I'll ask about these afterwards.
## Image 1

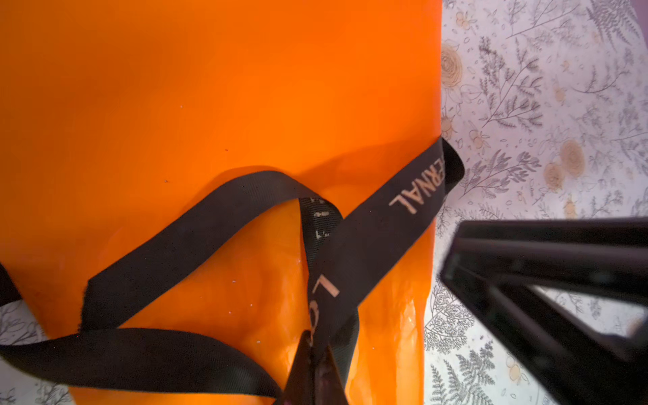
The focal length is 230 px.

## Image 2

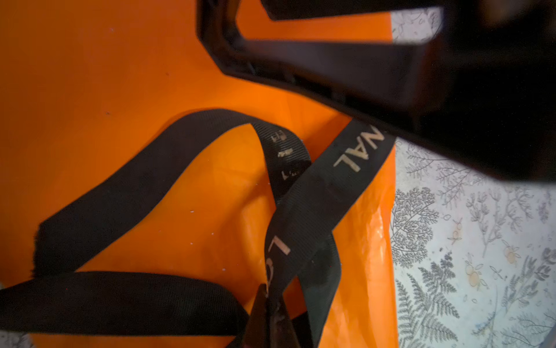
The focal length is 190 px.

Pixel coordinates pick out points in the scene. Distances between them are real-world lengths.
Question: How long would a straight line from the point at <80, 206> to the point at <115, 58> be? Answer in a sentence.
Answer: That's roughly 6.6 cm.

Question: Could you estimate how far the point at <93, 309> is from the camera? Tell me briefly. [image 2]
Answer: 8.0 cm from the camera.

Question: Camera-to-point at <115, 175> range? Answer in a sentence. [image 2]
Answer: I'd say 9.3 cm.

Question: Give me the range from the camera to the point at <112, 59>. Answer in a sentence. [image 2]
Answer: Its depth is about 9.1 cm.

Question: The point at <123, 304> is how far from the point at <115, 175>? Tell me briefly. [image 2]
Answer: About 5.4 cm.

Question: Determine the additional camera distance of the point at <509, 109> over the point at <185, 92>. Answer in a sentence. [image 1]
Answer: Depth difference is 11.1 cm.

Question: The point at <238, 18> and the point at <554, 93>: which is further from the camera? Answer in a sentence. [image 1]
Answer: The point at <554, 93>, it's more distant.

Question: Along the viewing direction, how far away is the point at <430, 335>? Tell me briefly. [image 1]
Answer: Roughly 17.9 cm.

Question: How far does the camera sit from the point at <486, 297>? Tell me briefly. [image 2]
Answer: Somewhere near 18.4 cm.

